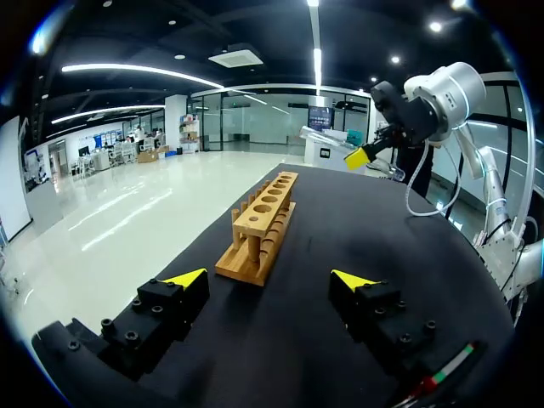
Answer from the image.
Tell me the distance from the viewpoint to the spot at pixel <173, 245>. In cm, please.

around 155.4 cm

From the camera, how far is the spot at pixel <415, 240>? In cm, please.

around 30.1 cm

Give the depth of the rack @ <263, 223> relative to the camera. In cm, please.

around 19.3 cm

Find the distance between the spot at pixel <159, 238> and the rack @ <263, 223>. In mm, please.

around 1918 mm

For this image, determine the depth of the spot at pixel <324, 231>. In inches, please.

around 13.4 in

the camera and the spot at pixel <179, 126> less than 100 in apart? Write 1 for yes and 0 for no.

0

